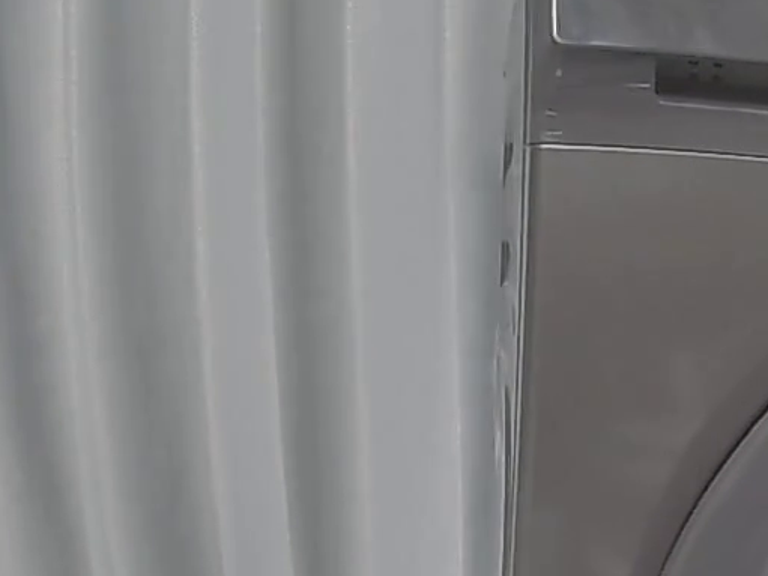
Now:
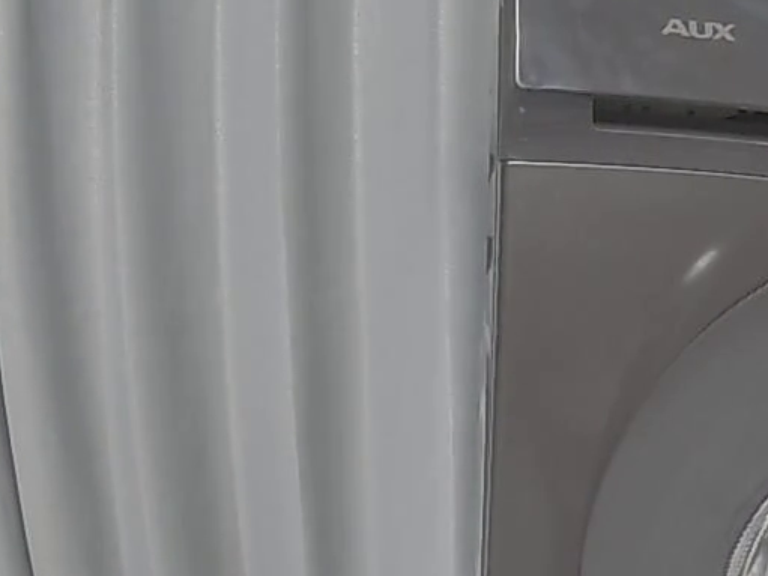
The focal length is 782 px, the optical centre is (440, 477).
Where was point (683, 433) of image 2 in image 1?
out of view
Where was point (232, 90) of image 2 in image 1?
[209, 76]
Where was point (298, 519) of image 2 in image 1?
[287, 558]
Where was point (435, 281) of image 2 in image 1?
[440, 292]
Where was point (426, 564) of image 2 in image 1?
out of view
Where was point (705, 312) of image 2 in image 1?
out of view
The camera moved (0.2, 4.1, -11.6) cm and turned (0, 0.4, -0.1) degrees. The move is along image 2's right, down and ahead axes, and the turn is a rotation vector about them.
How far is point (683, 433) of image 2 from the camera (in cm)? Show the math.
Match in image 1: out of view, so can't triangulate
Estimated depth ≈ 44.8 cm
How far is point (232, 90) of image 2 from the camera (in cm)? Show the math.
Match in image 1: (209, 76)
Lens distortion: too large to triangulate
Estimated depth ≈ 89.6 cm
